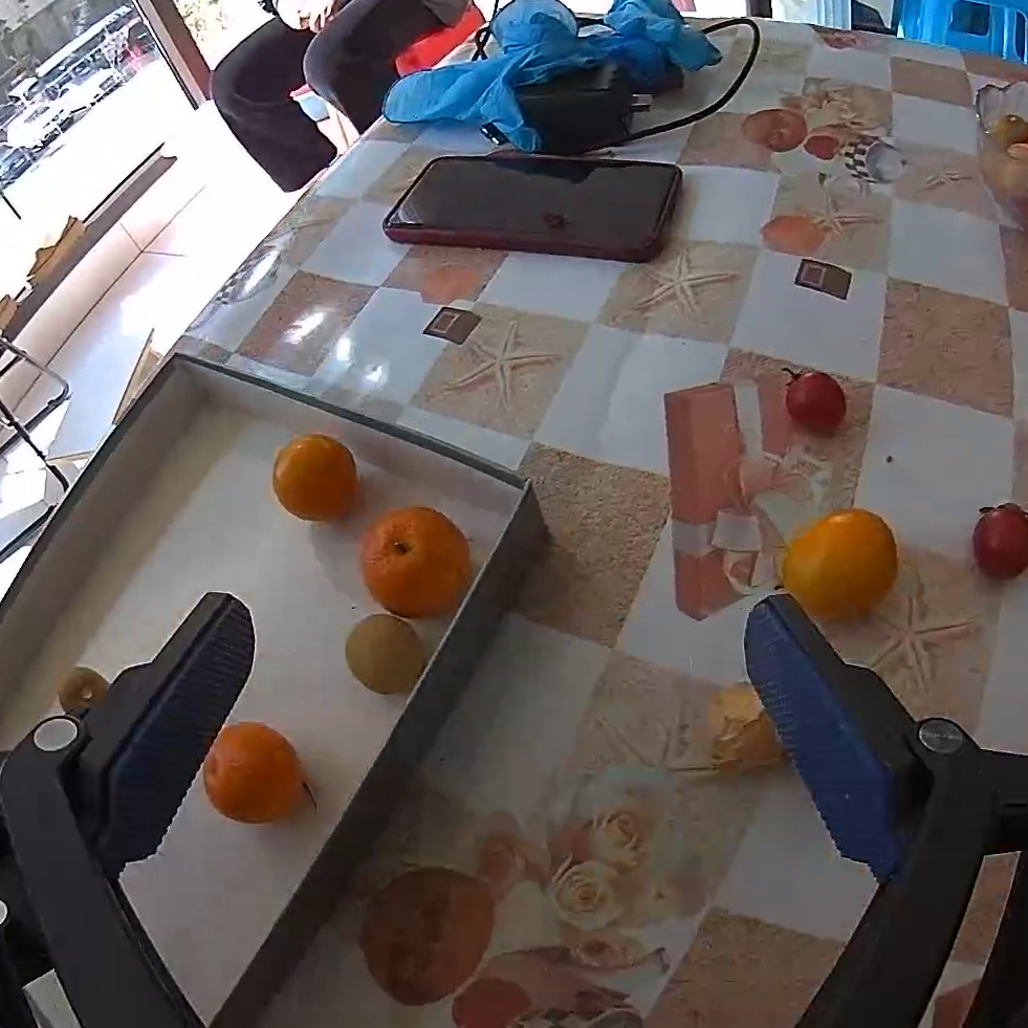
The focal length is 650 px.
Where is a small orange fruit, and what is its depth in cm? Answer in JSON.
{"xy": [417, 561], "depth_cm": 20.0}
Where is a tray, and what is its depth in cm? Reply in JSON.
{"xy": [173, 514], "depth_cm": 27.6}
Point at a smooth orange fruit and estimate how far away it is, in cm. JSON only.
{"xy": [255, 773], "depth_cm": 16.7}
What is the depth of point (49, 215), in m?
1.552
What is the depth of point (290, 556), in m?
0.247
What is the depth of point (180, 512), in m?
0.276
